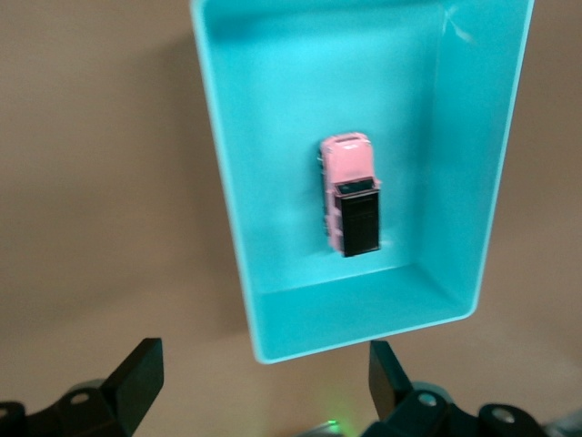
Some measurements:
distance camera pixel <215, 158>
No need to be exact. Write numbers in words.

Thirty-five centimetres.

Which object has the greater depth, pixel <390, 343> or pixel <453, 302>?

Pixel <390, 343>.

How far back from the lens is pixel <391, 135>? No need to be exact. Write numbers in words.

Thirty-eight centimetres.

How far is pixel <338, 345> from where the picture was taken? No need to be exact. Write numbers in words.

Thirty-six centimetres.

How long would a straight line from pixel <215, 158> to pixel <391, 135> be? No need to be exact. Write numbers in words.

Nineteen centimetres.

Quick one: depth of pixel <269, 123>? No need to be exact. Write numbers in words.

Thirty-five centimetres.

